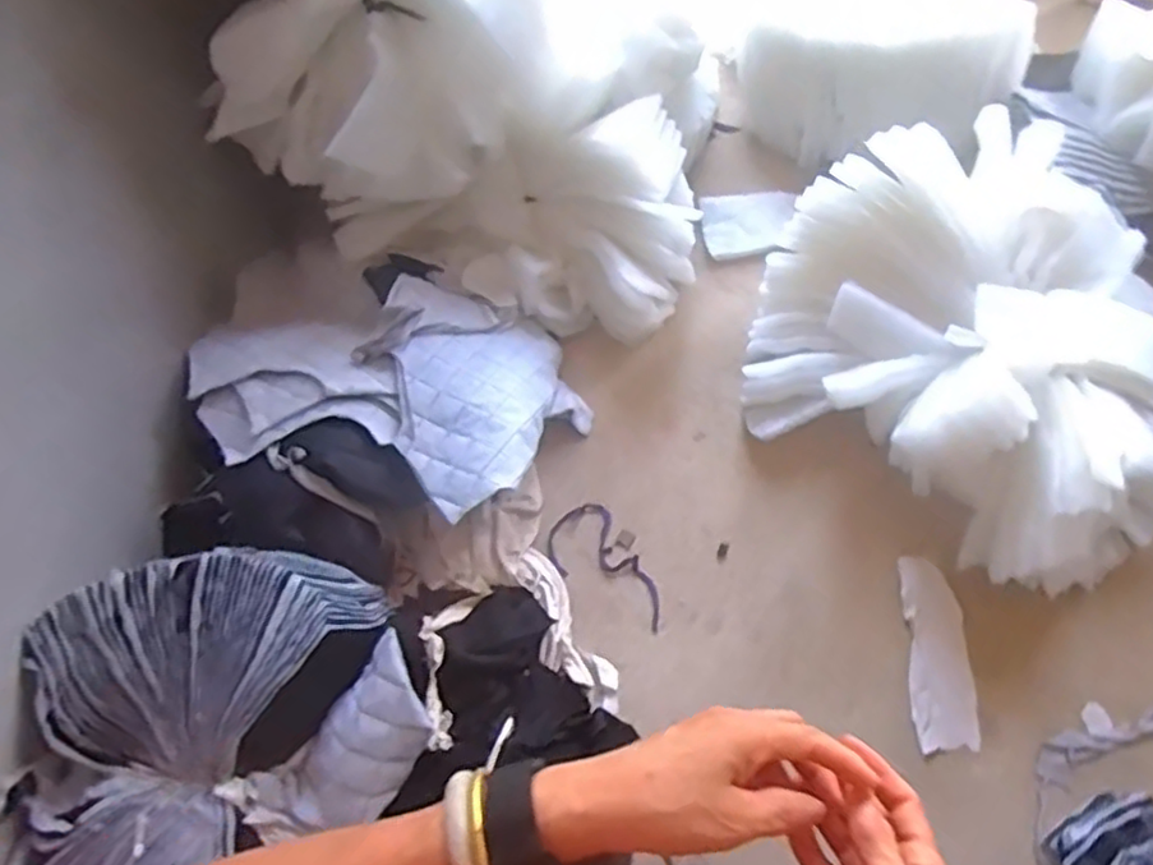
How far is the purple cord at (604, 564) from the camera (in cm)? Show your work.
Endpoints: (556, 521), (659, 631)
Actual size ≈ 26.7 cm
Size in the image = √((659 - 556)² + (631 - 521)²) = 151 px
Focal length ≈ 790 px
Depth = focal length × actual size / size in the image = 790 × 26.7 / 151 = 139.7 cm
